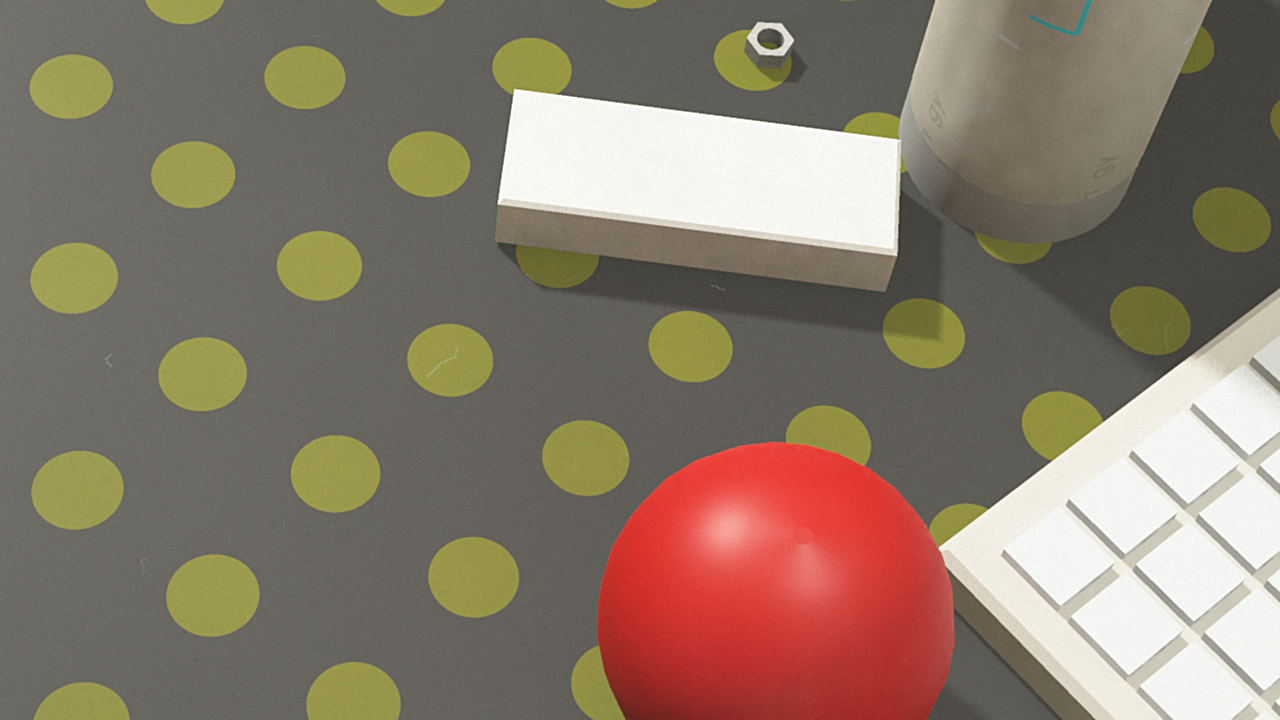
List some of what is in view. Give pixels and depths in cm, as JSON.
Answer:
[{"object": "nut", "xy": [770, 36], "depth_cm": 58.7}]

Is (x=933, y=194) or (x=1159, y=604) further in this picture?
(x=933, y=194)

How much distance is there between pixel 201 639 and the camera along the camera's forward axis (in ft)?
1.616

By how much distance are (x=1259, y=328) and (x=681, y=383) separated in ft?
0.411

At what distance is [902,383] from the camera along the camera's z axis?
541 mm

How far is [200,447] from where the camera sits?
0.515 m

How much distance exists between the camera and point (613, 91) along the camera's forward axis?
576mm

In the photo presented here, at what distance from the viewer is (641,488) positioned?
1.709 ft

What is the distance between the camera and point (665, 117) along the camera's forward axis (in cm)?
55.4

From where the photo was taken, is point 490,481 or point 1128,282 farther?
point 1128,282

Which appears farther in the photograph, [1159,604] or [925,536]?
[1159,604]

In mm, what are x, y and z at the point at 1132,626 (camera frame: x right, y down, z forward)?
(97, 53, 496)

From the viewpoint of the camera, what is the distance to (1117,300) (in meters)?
0.559

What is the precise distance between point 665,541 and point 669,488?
1.5 centimetres

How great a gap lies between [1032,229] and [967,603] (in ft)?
0.321

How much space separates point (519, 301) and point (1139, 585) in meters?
0.144

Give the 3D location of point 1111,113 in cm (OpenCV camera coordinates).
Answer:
(9.9, -5.2, 52.7)

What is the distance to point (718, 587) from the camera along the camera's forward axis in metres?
0.440
